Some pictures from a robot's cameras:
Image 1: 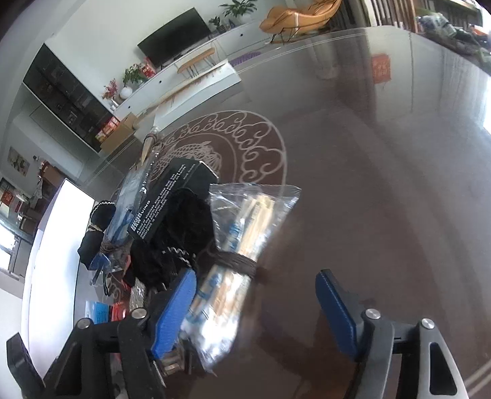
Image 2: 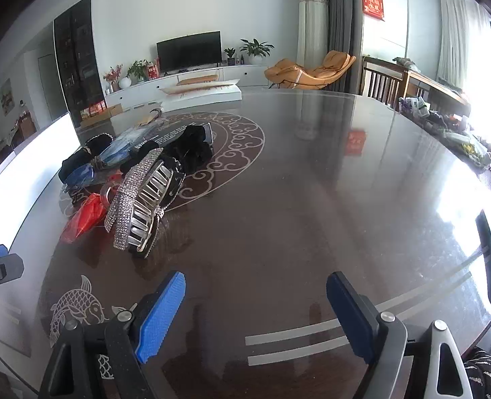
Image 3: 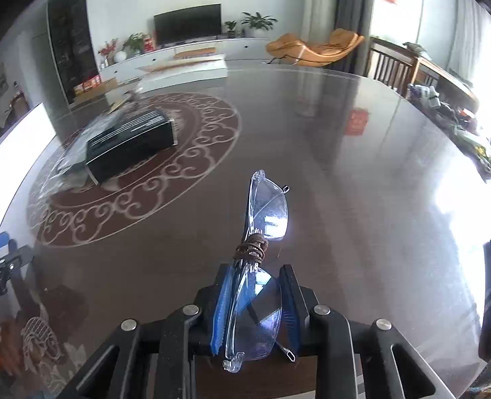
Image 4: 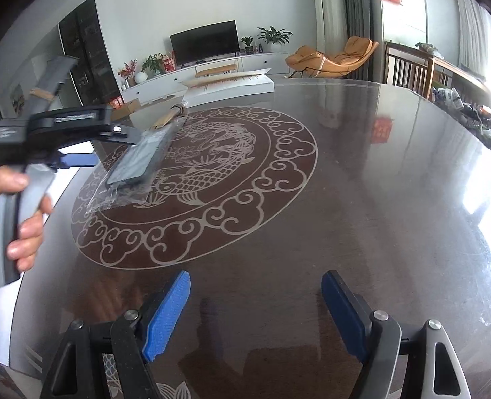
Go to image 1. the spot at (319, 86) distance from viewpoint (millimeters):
250
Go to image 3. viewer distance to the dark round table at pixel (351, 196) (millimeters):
171
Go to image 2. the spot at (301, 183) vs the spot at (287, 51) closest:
spot at (301, 183)
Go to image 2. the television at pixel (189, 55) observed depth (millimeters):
2317
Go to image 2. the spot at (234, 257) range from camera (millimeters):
154
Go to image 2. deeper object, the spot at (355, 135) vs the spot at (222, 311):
spot at (355, 135)
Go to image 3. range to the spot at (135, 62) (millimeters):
2086
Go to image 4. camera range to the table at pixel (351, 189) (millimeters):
178
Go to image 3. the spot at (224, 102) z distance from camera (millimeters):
301
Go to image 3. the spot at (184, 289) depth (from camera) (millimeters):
121
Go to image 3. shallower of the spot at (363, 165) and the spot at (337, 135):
spot at (363, 165)
